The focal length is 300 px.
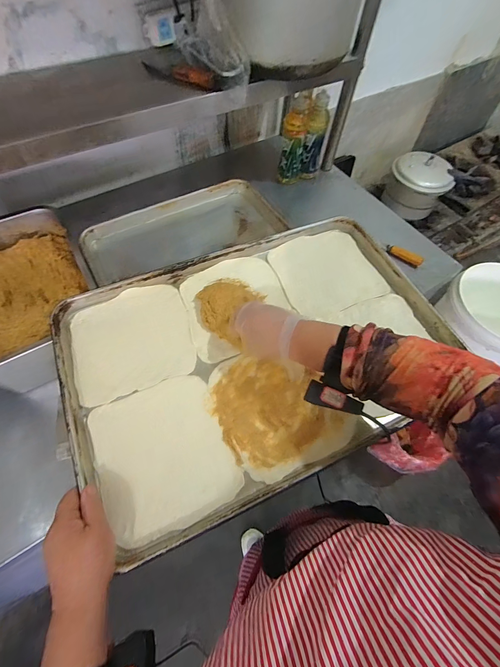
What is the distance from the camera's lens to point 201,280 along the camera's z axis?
556 millimetres

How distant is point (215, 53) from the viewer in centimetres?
60.1

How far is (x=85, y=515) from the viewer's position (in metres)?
0.34

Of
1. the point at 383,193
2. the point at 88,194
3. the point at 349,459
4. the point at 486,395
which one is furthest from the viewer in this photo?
the point at 383,193

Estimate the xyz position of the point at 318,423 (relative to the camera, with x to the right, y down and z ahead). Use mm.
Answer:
(100, 131, 435)

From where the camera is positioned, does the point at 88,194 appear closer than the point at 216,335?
No

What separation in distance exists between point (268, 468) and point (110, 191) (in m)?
1.00

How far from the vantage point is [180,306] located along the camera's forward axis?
1.717 feet

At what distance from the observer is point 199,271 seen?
1.829ft

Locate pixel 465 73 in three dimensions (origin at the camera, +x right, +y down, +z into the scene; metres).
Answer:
(1.063, -1.285, 1.466)

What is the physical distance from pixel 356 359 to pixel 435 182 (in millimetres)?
1457

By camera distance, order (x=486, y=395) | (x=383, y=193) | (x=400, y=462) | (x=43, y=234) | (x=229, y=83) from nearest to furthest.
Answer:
(x=486, y=395), (x=229, y=83), (x=43, y=234), (x=400, y=462), (x=383, y=193)

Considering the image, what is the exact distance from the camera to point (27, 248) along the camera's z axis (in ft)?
2.12

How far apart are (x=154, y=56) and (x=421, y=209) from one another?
126.5 centimetres

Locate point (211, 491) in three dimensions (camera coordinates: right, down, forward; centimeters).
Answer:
(-5.1, 20.8, 39.1)

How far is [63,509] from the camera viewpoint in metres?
0.33

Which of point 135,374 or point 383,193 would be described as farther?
point 383,193

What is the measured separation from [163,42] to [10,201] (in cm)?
58.1

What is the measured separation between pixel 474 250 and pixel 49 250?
230.2cm

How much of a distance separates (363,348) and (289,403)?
16.0cm

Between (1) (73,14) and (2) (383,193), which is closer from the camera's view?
(1) (73,14)

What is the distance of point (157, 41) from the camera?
71.2 cm

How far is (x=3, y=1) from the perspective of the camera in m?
0.58
